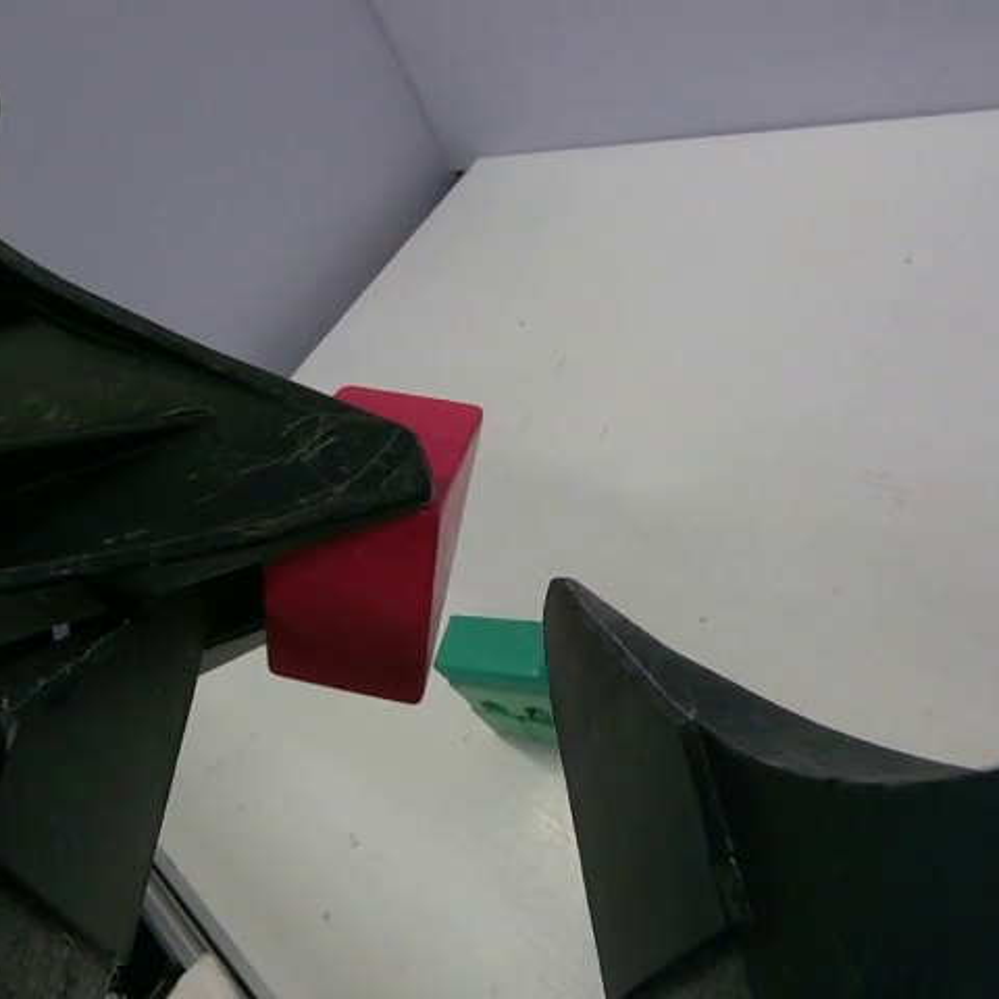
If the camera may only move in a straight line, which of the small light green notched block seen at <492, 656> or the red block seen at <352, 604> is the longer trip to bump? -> the small light green notched block
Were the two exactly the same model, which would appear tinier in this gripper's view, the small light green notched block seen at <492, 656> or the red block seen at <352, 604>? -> the small light green notched block
